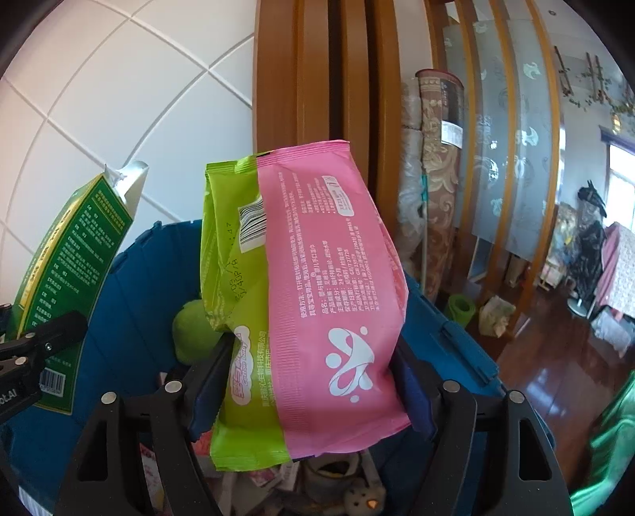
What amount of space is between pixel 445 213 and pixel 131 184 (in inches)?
40.26

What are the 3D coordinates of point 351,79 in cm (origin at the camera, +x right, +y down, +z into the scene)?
(11.4, -57.1, 56.3)

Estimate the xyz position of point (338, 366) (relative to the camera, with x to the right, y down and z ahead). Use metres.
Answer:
(0.009, 0.034, 0.082)

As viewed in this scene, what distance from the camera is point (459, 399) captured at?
60 mm

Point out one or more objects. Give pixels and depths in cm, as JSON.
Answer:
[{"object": "pink-and-green wipes pack", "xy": [318, 286], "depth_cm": 9.3}]

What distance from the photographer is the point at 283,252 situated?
0.10m

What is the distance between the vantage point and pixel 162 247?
0.45m

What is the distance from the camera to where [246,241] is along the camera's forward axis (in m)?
0.12

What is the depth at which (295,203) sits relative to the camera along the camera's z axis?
0.11 meters

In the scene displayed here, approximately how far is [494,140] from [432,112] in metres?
0.36

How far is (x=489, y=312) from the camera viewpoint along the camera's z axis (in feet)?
3.02

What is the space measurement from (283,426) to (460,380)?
13.9 cm

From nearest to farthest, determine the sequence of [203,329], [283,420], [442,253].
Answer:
[283,420] < [203,329] < [442,253]

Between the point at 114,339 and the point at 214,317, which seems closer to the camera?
the point at 214,317

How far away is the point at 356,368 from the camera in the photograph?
0.08 metres

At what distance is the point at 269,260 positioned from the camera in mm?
99

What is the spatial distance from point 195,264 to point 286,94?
0.52 m

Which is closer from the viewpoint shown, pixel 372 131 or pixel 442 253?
pixel 372 131
